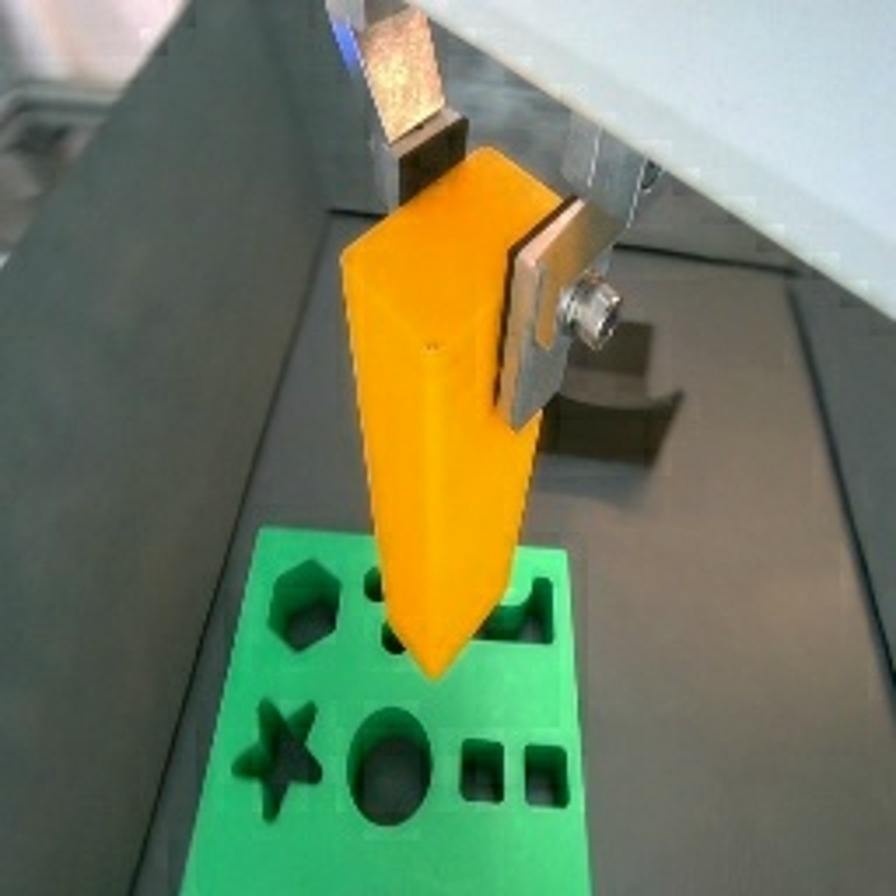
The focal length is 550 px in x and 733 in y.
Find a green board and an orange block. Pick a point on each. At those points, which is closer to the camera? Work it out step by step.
Green board: pixel (337, 768), depth ≈ 33.2 cm
Orange block: pixel (425, 292), depth ≈ 11.6 cm
Compare the depths: 11.6 < 33.2
Closer to the camera: orange block
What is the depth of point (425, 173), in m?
0.131
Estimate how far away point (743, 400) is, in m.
0.532
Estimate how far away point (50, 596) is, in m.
0.336
